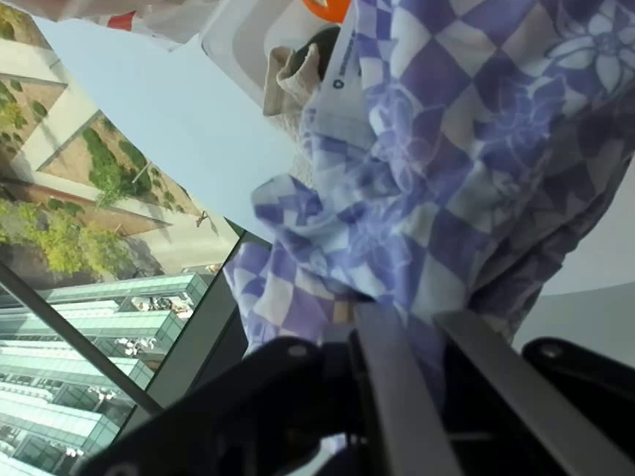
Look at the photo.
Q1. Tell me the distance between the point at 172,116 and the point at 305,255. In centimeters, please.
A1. about 70.7 centimeters

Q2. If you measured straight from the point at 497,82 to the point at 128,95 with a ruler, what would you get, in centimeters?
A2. about 75.8 centimeters

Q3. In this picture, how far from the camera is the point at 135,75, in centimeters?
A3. about 76.3 centimeters

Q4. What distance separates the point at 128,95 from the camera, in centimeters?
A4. about 80.6 centimeters

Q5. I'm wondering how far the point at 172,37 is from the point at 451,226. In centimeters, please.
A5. about 51.0 centimeters

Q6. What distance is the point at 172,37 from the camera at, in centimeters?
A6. about 56.5 centimeters

